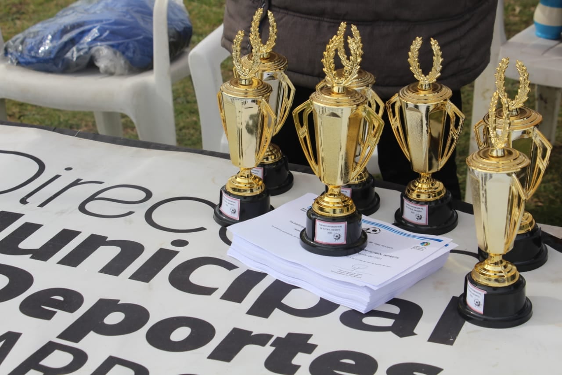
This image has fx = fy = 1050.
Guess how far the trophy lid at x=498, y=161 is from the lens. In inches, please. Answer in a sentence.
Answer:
Along the camera's viewing axis, the trophy lid at x=498, y=161 is 52.4 in out.
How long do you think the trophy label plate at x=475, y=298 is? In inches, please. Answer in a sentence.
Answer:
The estimate for the length of the trophy label plate at x=475, y=298 is 1.9 in.
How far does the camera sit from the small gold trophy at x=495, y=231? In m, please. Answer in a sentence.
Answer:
The small gold trophy at x=495, y=231 sits 1.371 m from the camera.
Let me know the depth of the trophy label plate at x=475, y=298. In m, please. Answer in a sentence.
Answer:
The estimated depth of the trophy label plate at x=475, y=298 from the camera is 1.407 m.
